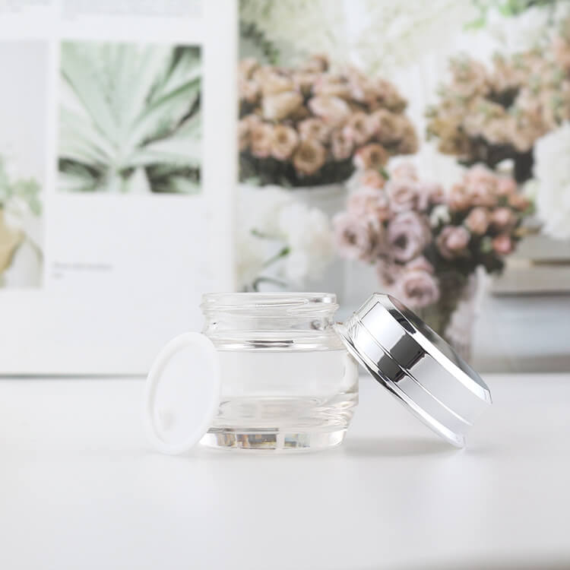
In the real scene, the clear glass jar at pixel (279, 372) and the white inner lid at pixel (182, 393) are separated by 1.6 inches, point to point.
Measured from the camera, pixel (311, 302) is 14.1 inches away.
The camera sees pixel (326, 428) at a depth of 14.0 inches.
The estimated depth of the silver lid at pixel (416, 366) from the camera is 13.8 inches.
